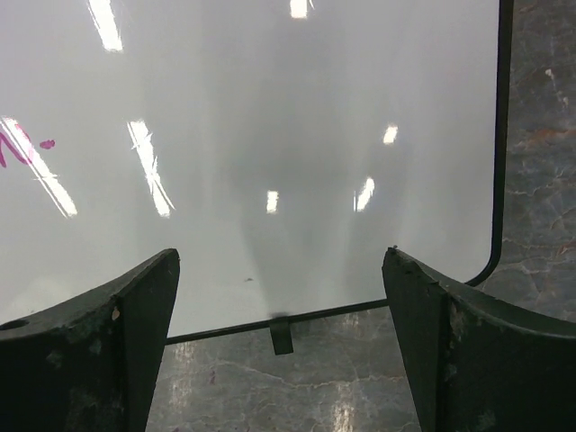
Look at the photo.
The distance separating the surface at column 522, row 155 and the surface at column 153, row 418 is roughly 35 centimetres.
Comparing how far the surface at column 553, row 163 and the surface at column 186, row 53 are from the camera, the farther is the surface at column 553, row 163.
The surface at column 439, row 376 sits 9 centimetres from the camera.
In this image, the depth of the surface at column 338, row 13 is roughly 16 centimetres.
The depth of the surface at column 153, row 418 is 27 centimetres.
